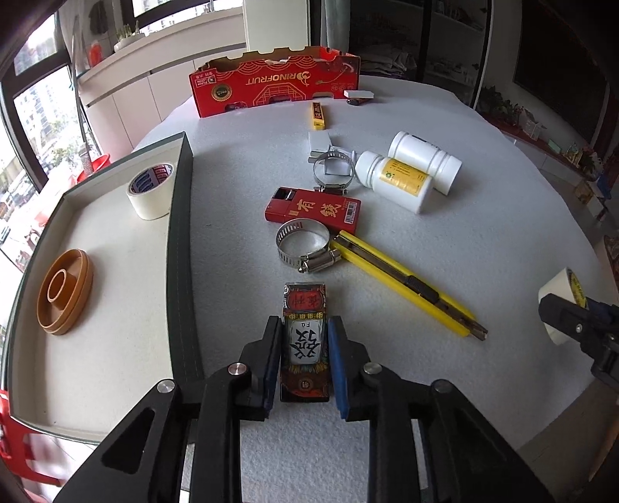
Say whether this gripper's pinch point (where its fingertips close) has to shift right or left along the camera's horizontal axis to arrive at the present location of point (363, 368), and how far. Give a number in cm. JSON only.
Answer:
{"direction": "right", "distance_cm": 2.2}

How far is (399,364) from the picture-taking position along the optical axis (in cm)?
11.7

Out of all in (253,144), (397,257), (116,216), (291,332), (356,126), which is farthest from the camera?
(356,126)

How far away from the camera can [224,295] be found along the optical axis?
0.145m

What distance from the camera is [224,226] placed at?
17.8 cm

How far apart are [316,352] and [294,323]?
0.019m

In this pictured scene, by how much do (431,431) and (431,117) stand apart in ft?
1.519

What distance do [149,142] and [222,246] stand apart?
0.311 m

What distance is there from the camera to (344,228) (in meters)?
0.161

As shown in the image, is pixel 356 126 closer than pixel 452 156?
No

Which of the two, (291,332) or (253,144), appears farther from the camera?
(253,144)

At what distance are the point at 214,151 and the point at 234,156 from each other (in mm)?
34

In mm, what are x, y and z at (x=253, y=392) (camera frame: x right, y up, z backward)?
(-17, -43, -71)

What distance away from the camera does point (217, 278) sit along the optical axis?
0.152 metres

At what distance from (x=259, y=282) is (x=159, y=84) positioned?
1377 millimetres

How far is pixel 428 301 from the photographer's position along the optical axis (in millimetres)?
130

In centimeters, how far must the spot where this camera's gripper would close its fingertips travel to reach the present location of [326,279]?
3.5

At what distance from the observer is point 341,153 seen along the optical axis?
0.653 feet

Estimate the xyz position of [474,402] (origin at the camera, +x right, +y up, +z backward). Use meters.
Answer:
(0.102, -0.083, -0.097)

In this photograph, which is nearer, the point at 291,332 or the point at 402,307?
the point at 291,332

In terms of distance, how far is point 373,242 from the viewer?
16.6 centimetres

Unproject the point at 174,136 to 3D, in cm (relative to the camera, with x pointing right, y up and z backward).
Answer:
(-14.8, 14.7, -21.5)

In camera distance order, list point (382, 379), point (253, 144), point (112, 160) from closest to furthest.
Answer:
point (382, 379) < point (253, 144) < point (112, 160)

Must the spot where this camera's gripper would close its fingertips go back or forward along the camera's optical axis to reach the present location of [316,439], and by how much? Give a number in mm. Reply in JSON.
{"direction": "back", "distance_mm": 34}

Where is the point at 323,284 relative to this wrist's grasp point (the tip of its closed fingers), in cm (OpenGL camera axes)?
(1.1, 2.3, 0.0)

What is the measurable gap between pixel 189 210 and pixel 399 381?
0.197m

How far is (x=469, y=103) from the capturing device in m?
1.038
